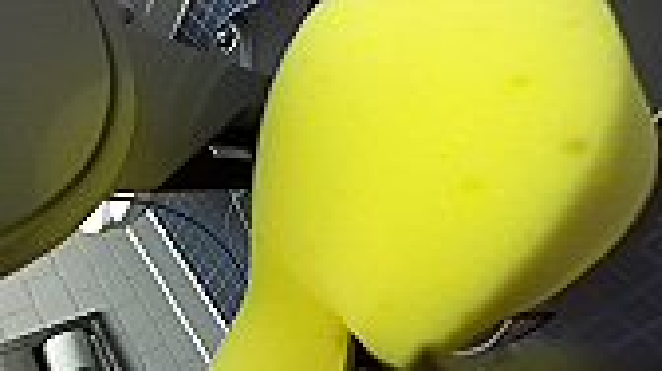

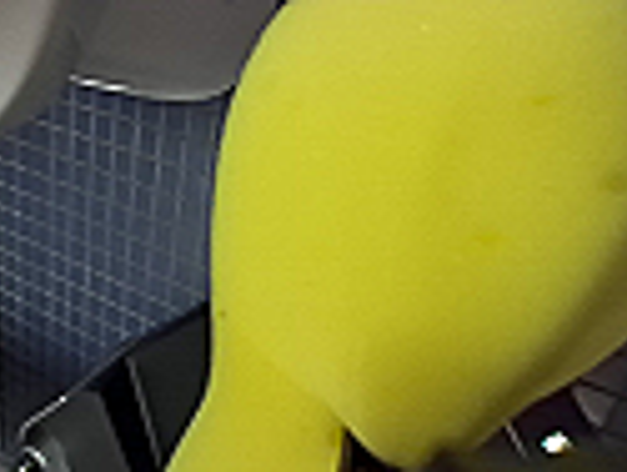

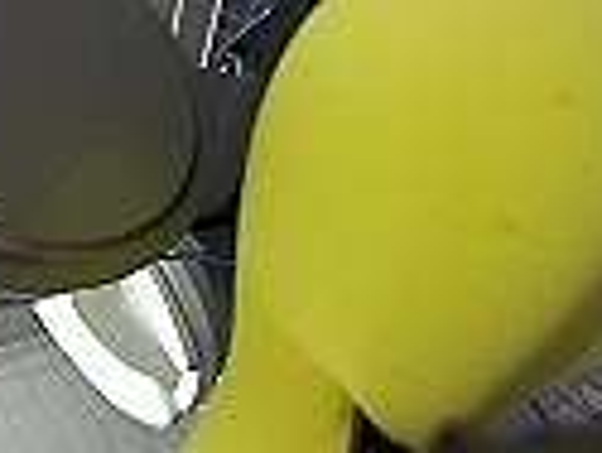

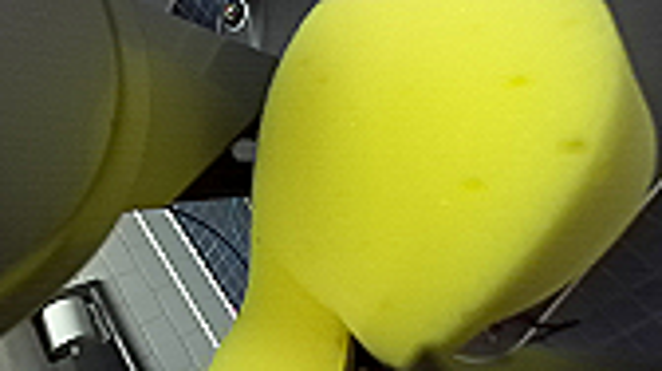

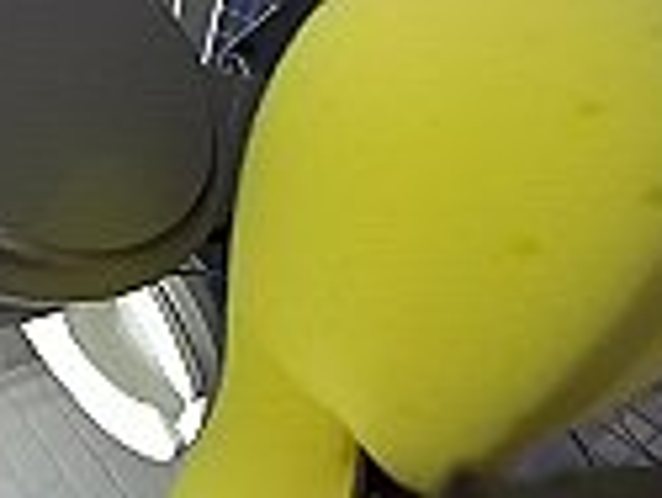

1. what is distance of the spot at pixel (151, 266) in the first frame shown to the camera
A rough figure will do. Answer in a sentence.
From where the picture was taken, the spot at pixel (151, 266) in the first frame shown is about 1114 mm away.
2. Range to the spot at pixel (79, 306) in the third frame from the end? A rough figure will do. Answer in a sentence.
In camera coordinates, the spot at pixel (79, 306) in the third frame from the end has a depth of 817 mm.
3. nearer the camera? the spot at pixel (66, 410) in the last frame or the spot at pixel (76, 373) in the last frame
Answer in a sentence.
Looking at the spot at pixel (66, 410) in the last frame and the spot at pixel (76, 373) in the last frame, the camera sits closer to the spot at pixel (76, 373) in the last frame.
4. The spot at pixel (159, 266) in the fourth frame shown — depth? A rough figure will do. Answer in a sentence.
From the lens, the spot at pixel (159, 266) in the fourth frame shown is about 1054 mm away.
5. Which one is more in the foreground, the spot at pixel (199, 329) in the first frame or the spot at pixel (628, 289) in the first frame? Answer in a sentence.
From the camera's viewpoint, the closer of the spot at pixel (199, 329) in the first frame and the spot at pixel (628, 289) in the first frame is the spot at pixel (628, 289) in the first frame.
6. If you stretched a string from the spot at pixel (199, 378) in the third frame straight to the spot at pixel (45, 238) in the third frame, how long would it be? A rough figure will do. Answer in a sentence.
From the spot at pixel (199, 378) in the third frame to the spot at pixel (45, 238) in the third frame it is 595 mm.
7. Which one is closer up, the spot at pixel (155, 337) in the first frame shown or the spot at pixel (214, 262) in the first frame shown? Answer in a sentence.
Comparing how far the spot at pixel (155, 337) in the first frame shown and the spot at pixel (214, 262) in the first frame shown are from the camera, the nearer is the spot at pixel (155, 337) in the first frame shown.
